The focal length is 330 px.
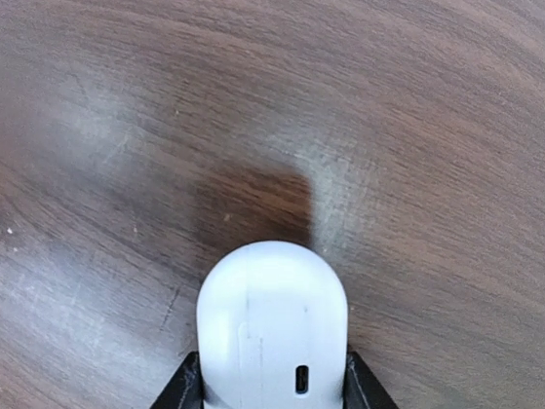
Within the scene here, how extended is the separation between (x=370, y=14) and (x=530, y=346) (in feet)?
0.47

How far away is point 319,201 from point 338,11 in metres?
0.07

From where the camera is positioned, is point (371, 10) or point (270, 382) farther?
point (371, 10)

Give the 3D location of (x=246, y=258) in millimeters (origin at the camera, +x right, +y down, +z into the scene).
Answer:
(-7, 13, 81)

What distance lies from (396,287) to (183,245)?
6.7 centimetres

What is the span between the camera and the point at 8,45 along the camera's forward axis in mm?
101

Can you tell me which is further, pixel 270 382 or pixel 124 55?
pixel 124 55

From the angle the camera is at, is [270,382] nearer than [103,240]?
Yes

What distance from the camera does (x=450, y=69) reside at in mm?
100

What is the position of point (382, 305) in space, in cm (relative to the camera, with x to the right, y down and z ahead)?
(3.5, 3.2, 9.7)

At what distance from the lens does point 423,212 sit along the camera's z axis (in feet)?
0.32

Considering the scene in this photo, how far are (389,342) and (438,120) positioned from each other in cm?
7.5

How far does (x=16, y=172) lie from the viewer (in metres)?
0.10

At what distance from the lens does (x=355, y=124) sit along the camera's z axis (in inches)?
3.90

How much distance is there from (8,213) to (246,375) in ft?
0.34

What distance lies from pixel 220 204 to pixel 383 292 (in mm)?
57

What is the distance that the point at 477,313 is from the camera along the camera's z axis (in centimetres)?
9.6

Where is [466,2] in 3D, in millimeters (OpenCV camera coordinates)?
(80, -81, 101)

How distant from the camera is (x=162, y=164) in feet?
0.33

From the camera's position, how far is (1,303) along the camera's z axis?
9.7 cm

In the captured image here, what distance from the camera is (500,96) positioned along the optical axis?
0.326 feet
